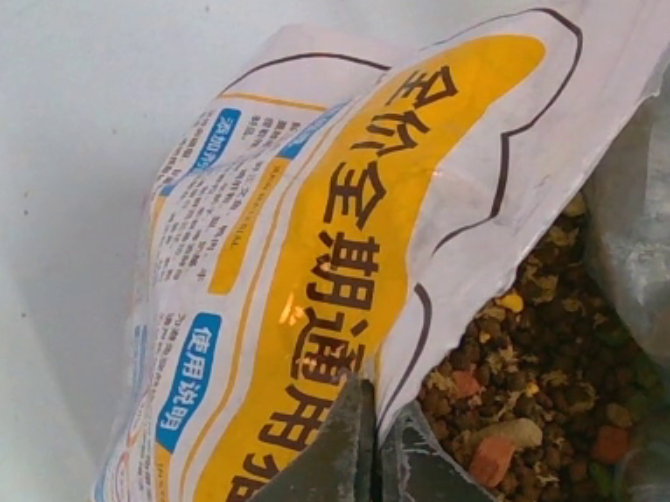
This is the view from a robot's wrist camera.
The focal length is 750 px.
What is the distance between the camera and the pet food at pixel [555, 362]?
a) 175 mm b) 279 mm
Answer:
b
Depth-wise, how much farther is the spot at pixel [369, 18] than the spot at pixel [383, 126]?
a) 118 mm b) 255 mm
Answer:
b
In three-dimensional space, how far apart are the pet food at pixel [555, 362] and the spot at pixel [366, 238]?
a) 150 mm b) 71 mm c) 218 mm d) 103 mm
Answer:
a
need distance the spot at pixel [163, 322] to the spot at pixel [567, 296]
a) 155 mm b) 338 mm c) 71 mm
Answer:
a
How much distance separates the camera from the spot at pixel [35, 403]?
a) 804 mm b) 430 mm
Answer:
b
Give me the depth of the spot at pixel [567, 296].
a) 281 mm b) 150 mm
Answer:
a
How far is the spot at pixel [81, 125] from where the picture was taken?
a) 928 mm b) 447 mm c) 644 mm
Answer:
b
